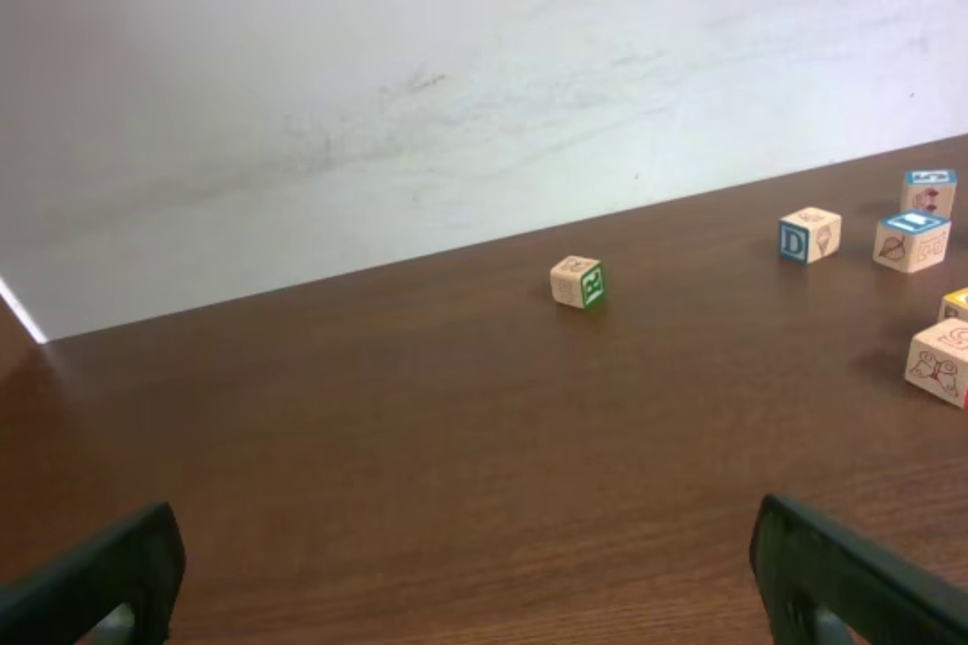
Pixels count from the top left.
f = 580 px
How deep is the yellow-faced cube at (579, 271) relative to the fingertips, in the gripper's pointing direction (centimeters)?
Around 35.7 centimeters to go.
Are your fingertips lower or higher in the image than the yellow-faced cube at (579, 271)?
The fingertips are lower in the image.
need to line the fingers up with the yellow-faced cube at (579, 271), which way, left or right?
Right, judging by the image.
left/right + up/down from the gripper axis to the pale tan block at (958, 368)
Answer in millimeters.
It's 244 millimeters right and 75 millimeters down.
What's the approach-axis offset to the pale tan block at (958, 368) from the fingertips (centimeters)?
Roughly 17.9 centimeters ahead of the tips.
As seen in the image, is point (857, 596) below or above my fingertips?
In the image, point (857, 596) is below the fingertips.
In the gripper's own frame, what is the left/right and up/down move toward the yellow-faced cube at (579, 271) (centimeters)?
Shift 8.4 centimeters right and 9.2 centimeters down.
